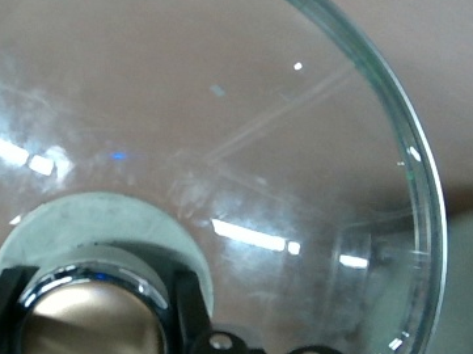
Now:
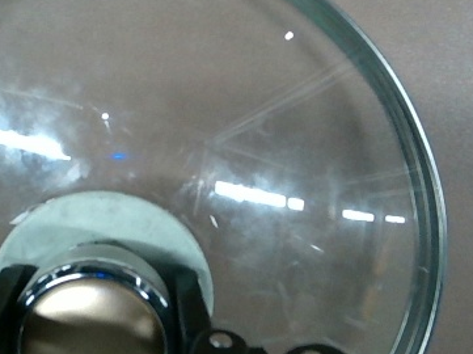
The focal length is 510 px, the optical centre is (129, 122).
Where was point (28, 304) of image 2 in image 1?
moved
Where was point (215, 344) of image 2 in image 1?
on the gripper
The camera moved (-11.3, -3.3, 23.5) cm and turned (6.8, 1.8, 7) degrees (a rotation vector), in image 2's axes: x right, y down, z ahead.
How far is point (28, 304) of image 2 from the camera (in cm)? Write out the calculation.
Match in image 1: it moved, so can't triangulate
Estimated depth ≈ 13.6 cm
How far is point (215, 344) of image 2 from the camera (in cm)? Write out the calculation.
Match in image 1: it moves with the camera, so can't triangulate
Estimated depth ≈ 11.5 cm
